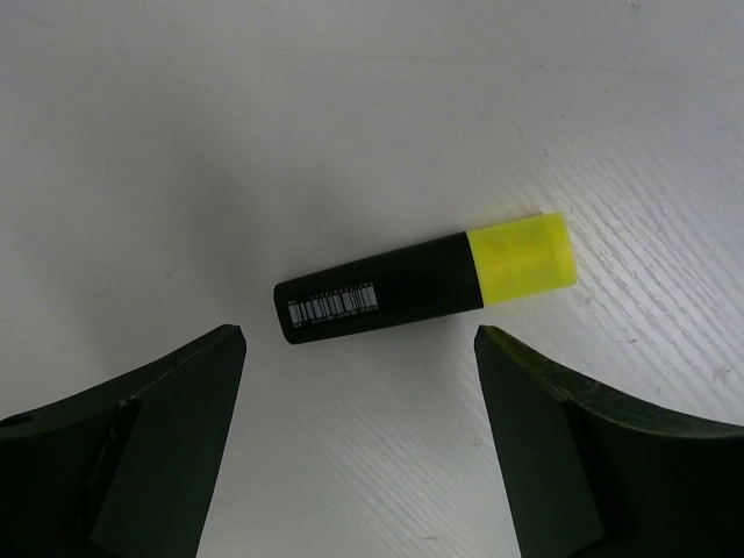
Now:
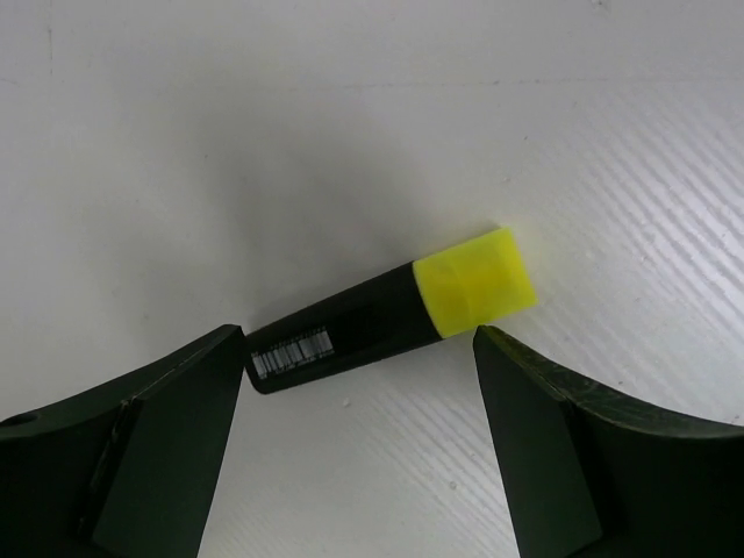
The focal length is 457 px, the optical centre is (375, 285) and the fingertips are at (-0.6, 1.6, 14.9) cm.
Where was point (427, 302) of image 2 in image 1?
[479, 272]
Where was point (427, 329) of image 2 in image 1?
[474, 296]
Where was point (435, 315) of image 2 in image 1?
[484, 284]
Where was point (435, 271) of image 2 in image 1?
[489, 244]
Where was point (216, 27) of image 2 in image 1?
out of view
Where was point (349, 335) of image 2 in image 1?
[395, 293]
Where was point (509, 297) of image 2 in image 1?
[554, 275]
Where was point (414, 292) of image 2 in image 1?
[468, 261]
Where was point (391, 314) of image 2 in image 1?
[441, 278]
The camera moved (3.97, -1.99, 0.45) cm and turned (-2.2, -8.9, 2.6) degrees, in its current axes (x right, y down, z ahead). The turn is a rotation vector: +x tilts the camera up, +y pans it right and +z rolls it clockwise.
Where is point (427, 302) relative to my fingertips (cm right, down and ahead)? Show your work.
Same point in image 1: (479, 272)
Lens distortion: small
With the camera's turn undone = (479, 272) rotated by (2.2, 8.9, -2.6) degrees = (556, 247)
Parallax in x = 556 - 427 = 129 px
Pixels from centre = 556 - 375 = 181 px
Depth = (focal length * move right - pixels from centre * move ahead) / parallax = (457 * 3.97 - 181 * 0.45) / 129 = (1814.29 - 81.45) / 129 = 1732.84 / 129 = 13.4 cm
Right of the camera = (x - centre x) * depth / focal length = (427 - 375) * 13.4 / 457 = 1.5 cm
Down from the camera = (y - centre y) * depth / focal length = (302 - 285) * 13.4 / 457 = 0.5 cm
From the fingertips = (right, down, depth) - fingertips = (1.5, 0.5, 13.4) - (-0.6, 1.6, 14.9) = (2.1, -1.1, -1.5) cm
If I closed now, would that point be between the fingertips? no
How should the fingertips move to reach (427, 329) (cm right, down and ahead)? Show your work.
Same point in image 1: (474, 296)
Lens distortion: small
With the camera's turn undone = (474, 296) rotated by (2.2, 8.9, -2.6) degrees = (552, 272)
Parallax in x = 552 - 427 = 125 px
Pixels from centre = 552 - 375 = 177 px
Depth = (focal length * move right - pixels from centre * move ahead) / parallax = (457 * 3.97 - 177 * 0.45) / 125 = (1814.29 - 79.65) / 125 = 1734.64 / 125 = 13.9 cm
Right of the camera = (x - centre x) * depth / focal length = (427 - 375) * 13.9 / 457 = 1.6 cm
Down from the camera = (y - centre y) * depth / focal length = (329 - 285) * 13.9 / 457 = 1.3 cm
From the fingertips = (right, down, depth) - fingertips = (1.6, 1.3, 13.9) - (-0.6, 1.6, 14.9) = (2.2, -0.3, -1.0) cm
If I closed now, would that point be between the fingertips? maybe
